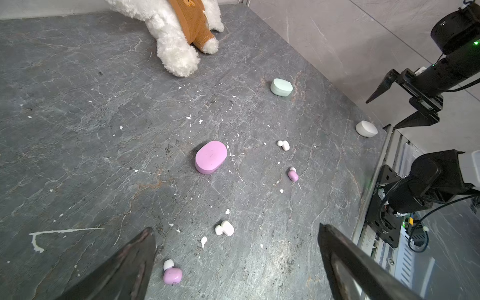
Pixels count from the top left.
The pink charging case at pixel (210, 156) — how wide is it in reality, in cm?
4.1 cm
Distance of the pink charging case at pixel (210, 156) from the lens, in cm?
28.0 cm
